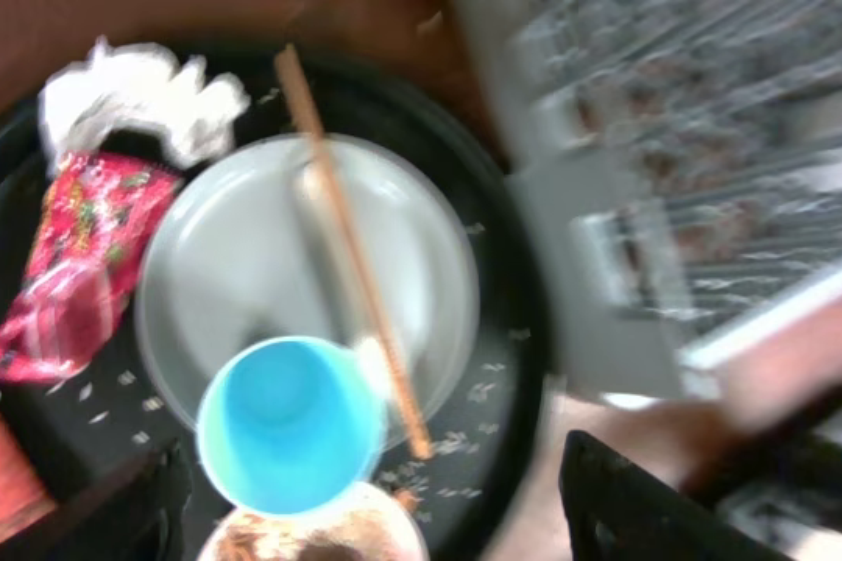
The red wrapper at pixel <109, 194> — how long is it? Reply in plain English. It measures roughly 4.7 in.
